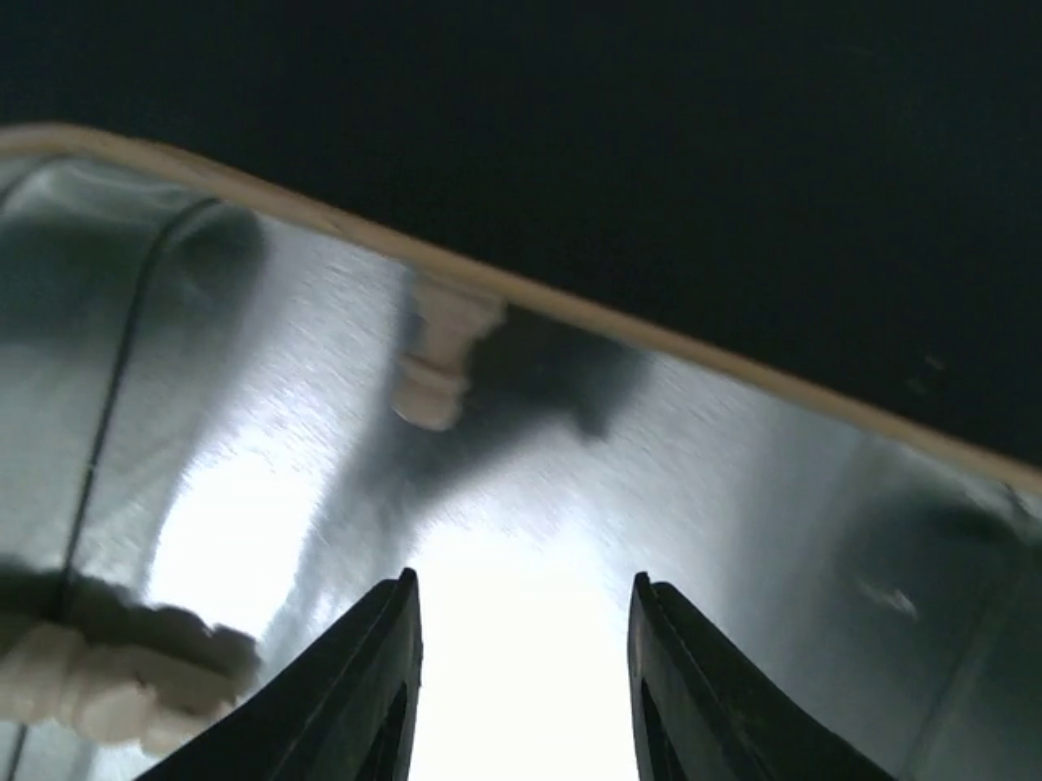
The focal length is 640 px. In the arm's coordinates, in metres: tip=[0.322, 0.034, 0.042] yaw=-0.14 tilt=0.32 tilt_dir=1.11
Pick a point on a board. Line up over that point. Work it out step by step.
Board: pixel (787, 199)
Where the gripper would land: (512, 537)
Offset right in the picture ≈ 0.052 m
Offset up in the picture ≈ 0.066 m
Picture right, in the arm's axes = (cos(yaw), sin(yaw)) = (cos(-0.14), sin(-0.14)) = (0.990, -0.140)
Picture up, in the arm's axes = (-sin(yaw), cos(yaw)) = (0.140, 0.990)
Move = offset right * picture right + offset up * picture up = 0.052 * (0.990, -0.140) + 0.066 * (0.140, 0.990) = (0.061, 0.058) m
Goal = tip + move = (0.322, 0.034) + (0.061, 0.058) = (0.383, 0.092) m
Distance to move = sqrt(0.061^2 + 0.058^2) = 0.084 m
Lined up already (within 0.02 m)? 0.084 >= 0.02, so no
